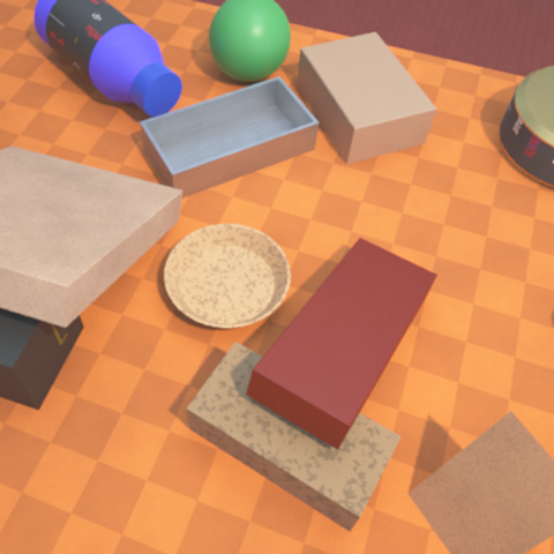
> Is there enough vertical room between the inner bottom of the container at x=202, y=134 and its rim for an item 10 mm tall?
Yes.
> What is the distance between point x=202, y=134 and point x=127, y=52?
67 mm.
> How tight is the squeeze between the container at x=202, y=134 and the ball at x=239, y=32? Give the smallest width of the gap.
10 mm.
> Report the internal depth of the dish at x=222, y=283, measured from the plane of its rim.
10 mm.
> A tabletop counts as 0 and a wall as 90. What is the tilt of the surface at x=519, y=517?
56 deg.
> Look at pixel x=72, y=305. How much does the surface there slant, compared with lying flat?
89 deg.
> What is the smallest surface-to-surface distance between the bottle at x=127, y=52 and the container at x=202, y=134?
11 mm.
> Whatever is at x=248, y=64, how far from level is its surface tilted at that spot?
89 deg.
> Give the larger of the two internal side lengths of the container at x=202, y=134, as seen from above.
93 mm.
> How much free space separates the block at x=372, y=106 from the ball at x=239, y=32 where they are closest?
8 mm.
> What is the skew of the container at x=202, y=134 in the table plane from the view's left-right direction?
29 deg.
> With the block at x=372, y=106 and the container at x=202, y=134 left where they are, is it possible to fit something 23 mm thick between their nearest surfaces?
No.
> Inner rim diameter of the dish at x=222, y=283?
63 mm.
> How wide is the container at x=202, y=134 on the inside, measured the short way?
44 mm.
